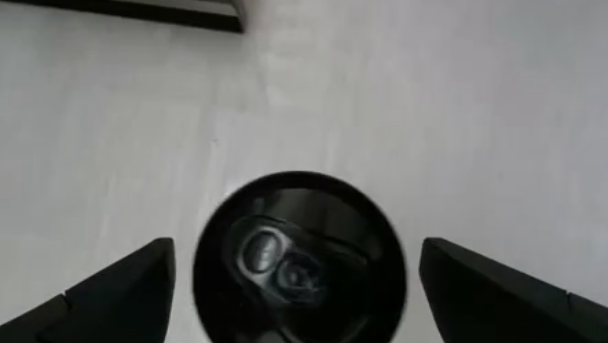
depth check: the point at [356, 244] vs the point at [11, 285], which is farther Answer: the point at [11, 285]
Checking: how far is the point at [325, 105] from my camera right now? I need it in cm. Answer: 27.8 cm
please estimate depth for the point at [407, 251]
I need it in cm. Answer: 26.4 cm
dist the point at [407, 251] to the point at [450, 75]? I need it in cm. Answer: 10.9 cm
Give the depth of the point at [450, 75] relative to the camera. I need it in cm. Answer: 28.1 cm
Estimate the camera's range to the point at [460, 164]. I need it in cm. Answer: 27.2 cm
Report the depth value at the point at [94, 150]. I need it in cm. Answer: 27.3 cm
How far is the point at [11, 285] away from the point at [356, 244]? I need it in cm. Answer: 25.7 cm
